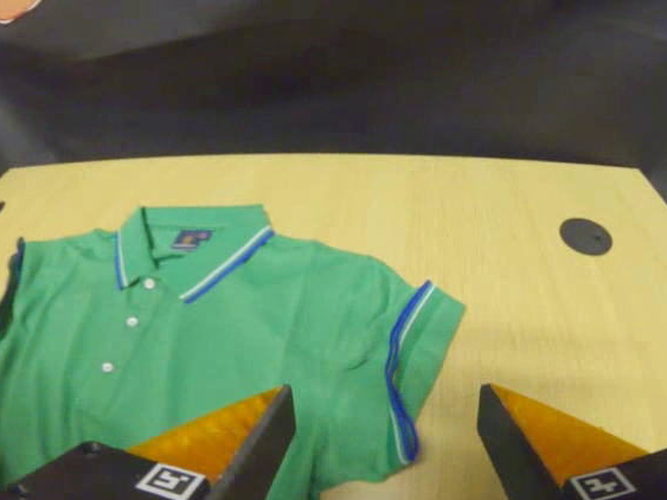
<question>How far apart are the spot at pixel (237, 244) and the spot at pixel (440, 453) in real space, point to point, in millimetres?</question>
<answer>245 mm.</answer>
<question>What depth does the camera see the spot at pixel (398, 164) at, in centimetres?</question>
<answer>41.8 cm.</answer>
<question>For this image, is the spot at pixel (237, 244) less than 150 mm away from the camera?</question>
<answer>No.</answer>
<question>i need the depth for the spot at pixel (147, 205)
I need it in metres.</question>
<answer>0.413 m.</answer>
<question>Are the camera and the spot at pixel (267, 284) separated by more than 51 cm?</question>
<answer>No.</answer>
